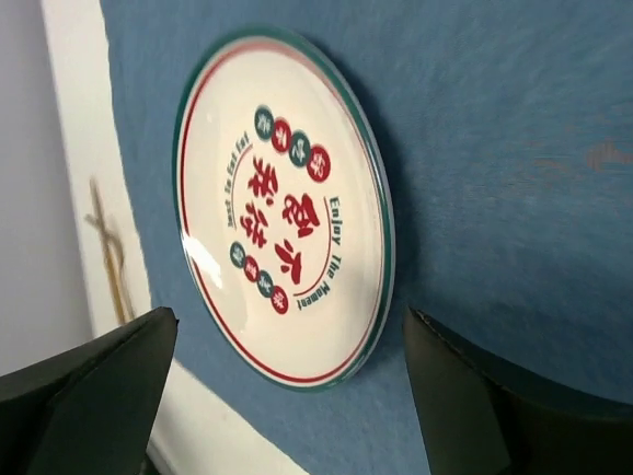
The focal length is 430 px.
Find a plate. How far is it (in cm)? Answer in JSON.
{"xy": [286, 223], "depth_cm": 25.2}
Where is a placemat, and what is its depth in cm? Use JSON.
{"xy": [511, 109], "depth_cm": 14.5}
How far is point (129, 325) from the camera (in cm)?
12.0
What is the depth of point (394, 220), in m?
0.19
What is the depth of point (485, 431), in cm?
8.2
